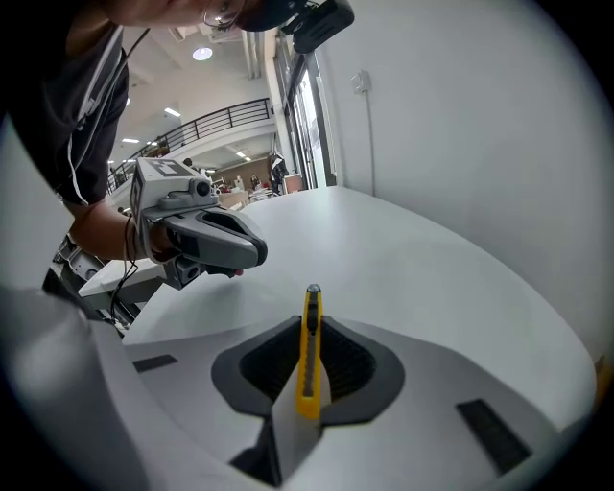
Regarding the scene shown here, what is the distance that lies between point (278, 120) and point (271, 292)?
14.512 feet

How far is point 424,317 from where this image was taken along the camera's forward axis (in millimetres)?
107

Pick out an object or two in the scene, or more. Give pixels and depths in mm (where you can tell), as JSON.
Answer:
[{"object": "round white table", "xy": [432, 268], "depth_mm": 156}, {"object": "yellow utility knife", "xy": [308, 351]}]

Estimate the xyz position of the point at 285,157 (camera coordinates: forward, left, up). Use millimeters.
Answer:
(3493, 678, 2399)

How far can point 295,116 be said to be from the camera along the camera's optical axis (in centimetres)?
228.4

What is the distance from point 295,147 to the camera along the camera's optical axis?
3198 mm

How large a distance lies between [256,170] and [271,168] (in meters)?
1.64

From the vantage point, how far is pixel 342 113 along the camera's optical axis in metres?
0.61

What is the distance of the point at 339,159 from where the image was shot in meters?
0.80

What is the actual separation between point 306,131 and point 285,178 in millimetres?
1287

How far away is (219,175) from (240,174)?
2.656 ft

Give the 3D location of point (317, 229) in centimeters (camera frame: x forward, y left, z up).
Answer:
(32.0, -1.5, 3.8)

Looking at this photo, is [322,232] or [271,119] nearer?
[322,232]

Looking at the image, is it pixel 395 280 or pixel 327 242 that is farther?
pixel 327 242

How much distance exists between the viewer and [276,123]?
9.913ft

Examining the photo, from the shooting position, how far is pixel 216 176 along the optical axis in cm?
442.9

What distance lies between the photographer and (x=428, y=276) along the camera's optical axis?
5.81 inches

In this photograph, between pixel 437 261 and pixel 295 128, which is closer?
pixel 437 261
